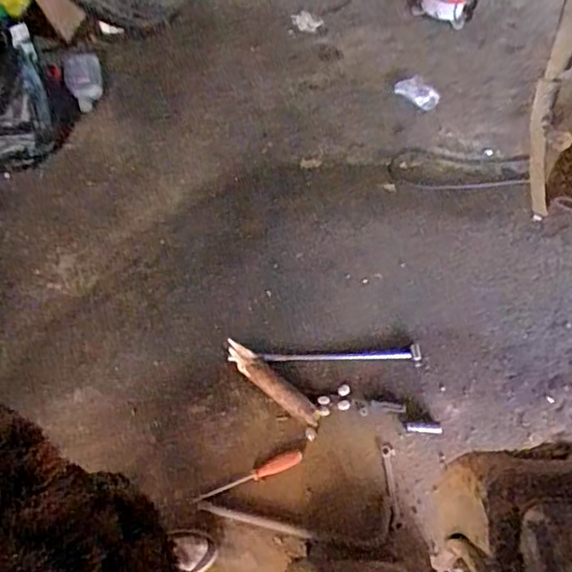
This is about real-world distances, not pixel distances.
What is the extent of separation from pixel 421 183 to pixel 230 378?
3.224ft

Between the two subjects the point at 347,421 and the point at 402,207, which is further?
the point at 402,207

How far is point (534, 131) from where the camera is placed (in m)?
0.514

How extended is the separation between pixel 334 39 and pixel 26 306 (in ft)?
4.729

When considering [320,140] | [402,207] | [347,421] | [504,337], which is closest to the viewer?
[347,421]

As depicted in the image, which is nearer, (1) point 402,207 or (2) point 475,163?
(1) point 402,207

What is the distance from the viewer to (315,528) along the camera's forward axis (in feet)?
4.277

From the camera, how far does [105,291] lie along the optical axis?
1727 millimetres

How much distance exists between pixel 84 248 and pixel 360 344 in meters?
0.872

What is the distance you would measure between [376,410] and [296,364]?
9.16 inches

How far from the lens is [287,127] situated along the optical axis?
2.051 m

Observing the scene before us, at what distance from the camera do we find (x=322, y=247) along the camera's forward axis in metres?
1.752

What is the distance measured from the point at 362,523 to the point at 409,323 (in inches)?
22.62

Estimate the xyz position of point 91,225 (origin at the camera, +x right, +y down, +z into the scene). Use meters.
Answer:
(-0.641, -0.199, 1.923)

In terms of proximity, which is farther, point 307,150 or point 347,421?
point 307,150

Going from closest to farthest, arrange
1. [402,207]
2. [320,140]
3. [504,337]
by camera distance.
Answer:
[504,337] < [402,207] < [320,140]

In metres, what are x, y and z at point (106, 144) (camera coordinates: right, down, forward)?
(-0.620, -0.487, 2.008)

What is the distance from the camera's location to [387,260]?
1.733 metres

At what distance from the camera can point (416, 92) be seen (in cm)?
208.1

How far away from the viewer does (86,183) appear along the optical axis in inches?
76.92

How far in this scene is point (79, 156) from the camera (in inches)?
76.91

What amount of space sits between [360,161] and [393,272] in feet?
2.173

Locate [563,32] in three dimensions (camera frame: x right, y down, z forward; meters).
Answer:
(0.197, -0.180, 0.412)
